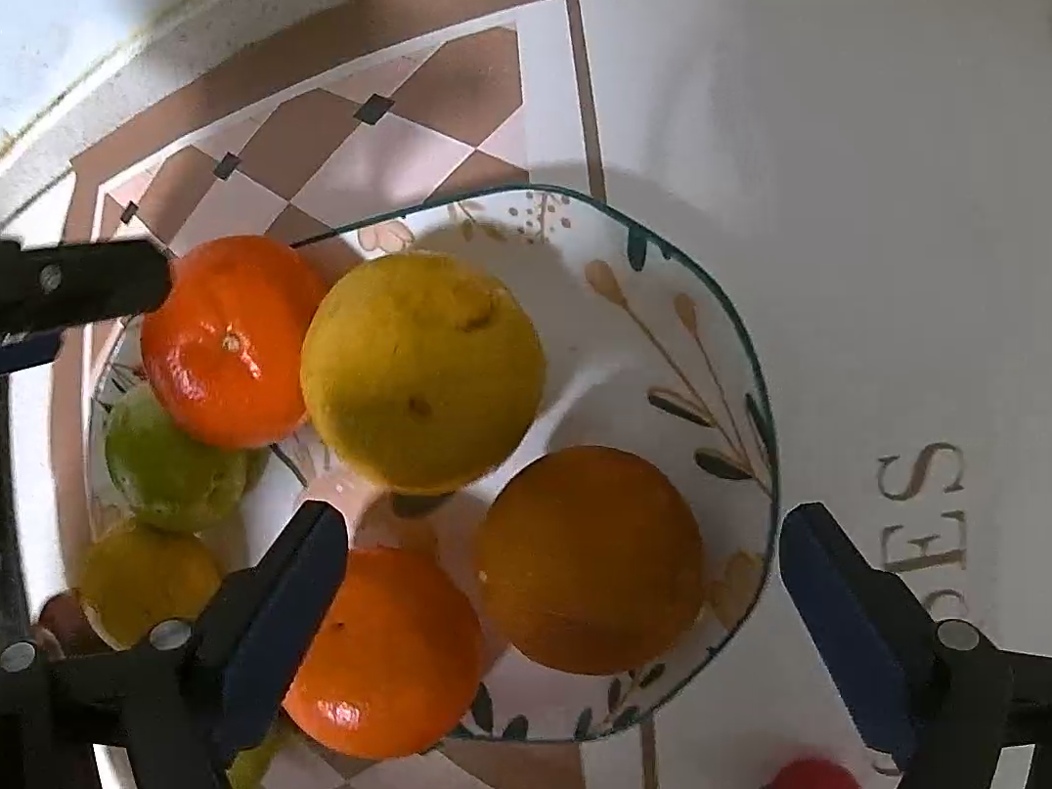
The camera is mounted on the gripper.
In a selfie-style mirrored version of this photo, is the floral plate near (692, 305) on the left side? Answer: yes
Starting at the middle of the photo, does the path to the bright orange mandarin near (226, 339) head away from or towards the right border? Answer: away from
